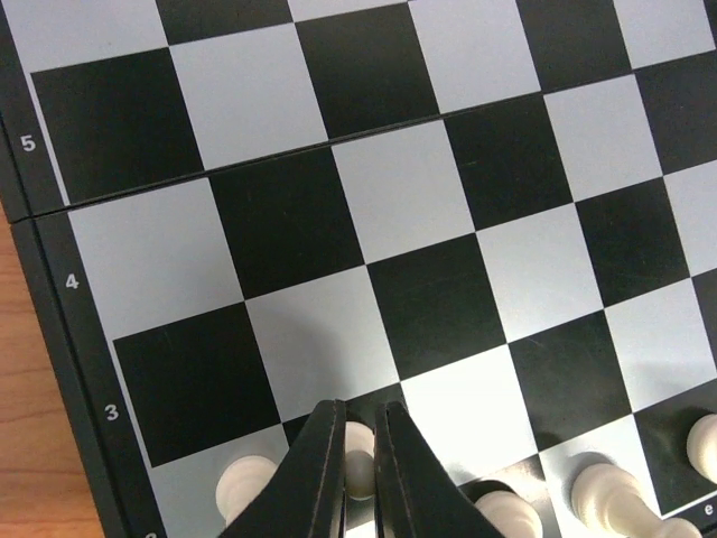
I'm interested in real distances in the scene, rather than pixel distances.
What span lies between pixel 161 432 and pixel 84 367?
0.023 m

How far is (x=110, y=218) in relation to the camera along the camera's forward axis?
4.01 inches

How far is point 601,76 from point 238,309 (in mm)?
122

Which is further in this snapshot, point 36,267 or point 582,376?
point 582,376

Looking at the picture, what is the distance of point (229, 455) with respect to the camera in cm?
10.5

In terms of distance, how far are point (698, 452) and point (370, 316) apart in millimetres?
103

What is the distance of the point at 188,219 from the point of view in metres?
0.105

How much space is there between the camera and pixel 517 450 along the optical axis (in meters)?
0.118

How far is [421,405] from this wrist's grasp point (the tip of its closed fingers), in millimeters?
24

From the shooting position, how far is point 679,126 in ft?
0.430

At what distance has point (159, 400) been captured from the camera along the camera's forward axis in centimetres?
10.2

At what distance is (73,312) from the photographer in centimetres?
10.0

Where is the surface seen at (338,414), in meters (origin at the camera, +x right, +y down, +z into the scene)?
(-0.003, 0.028, 0.084)

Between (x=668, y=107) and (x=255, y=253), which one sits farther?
(x=668, y=107)

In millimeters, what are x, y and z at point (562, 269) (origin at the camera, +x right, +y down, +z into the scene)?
(58, 0, 122)

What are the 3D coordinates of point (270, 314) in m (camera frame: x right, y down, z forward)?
(-0.021, 0.011, 0.108)

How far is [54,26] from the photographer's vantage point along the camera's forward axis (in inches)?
3.98

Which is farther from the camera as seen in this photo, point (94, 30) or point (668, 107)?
point (668, 107)

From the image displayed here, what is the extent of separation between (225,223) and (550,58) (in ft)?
0.333

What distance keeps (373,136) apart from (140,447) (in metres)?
0.095

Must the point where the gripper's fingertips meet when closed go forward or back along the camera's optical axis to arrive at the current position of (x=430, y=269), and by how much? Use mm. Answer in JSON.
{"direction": "forward", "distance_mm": 20}

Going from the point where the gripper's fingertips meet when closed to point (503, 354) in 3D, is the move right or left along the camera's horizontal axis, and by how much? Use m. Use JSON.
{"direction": "right", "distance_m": 0.039}

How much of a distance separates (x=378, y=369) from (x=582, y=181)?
0.258 ft

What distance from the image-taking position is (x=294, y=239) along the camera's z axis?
0.109 m

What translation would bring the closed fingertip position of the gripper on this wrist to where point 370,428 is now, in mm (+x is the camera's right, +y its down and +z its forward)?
(3, 5, 16)
